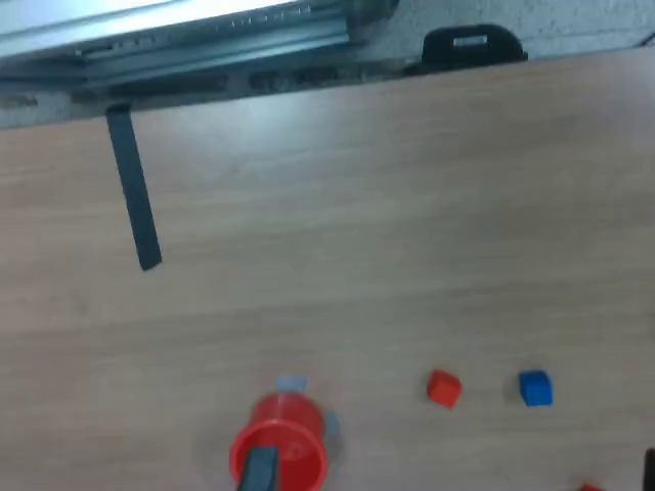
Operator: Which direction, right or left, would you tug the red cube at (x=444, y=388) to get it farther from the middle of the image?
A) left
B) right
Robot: B)
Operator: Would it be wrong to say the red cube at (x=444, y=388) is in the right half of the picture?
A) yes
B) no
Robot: B)
